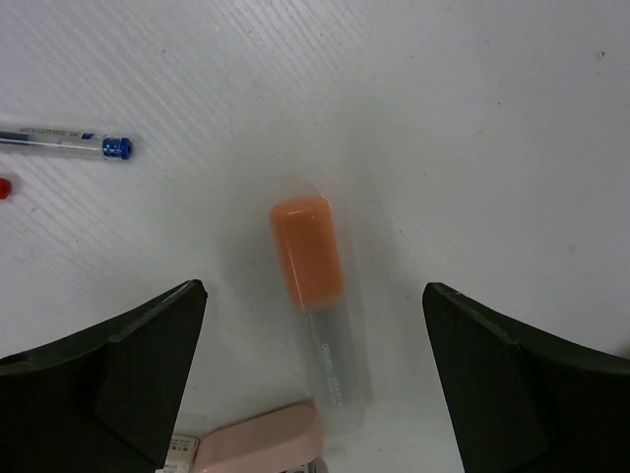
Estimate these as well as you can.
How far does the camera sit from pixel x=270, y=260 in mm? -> 168 mm.
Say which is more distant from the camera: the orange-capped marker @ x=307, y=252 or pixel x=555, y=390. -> The orange-capped marker @ x=307, y=252.
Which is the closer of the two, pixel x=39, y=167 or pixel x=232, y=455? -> Pixel x=39, y=167.
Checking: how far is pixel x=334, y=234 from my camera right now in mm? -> 155 mm.
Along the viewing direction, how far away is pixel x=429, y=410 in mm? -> 203 mm.
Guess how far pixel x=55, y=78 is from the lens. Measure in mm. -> 138 mm.
